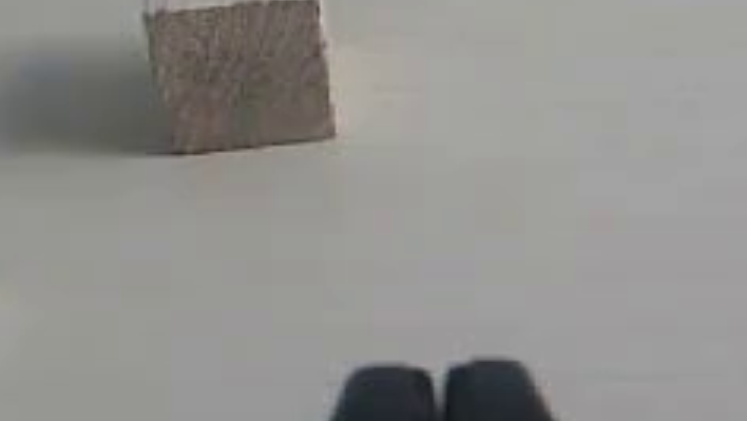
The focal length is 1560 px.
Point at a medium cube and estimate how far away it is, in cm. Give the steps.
Pixel: (238, 33)
Edge pixels: (145, 42), (325, 26)
Size in pixels = √((325 − 145)² + (42 − 26)²) = 181 px
Real size ≈ 5.0 cm
Distance from the camera = focal length × real size / size in pixels = 1560 × 5.0 / 181 = 43.1 cm
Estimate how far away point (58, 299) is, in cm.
40.8
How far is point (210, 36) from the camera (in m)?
0.432
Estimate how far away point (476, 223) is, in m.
0.420
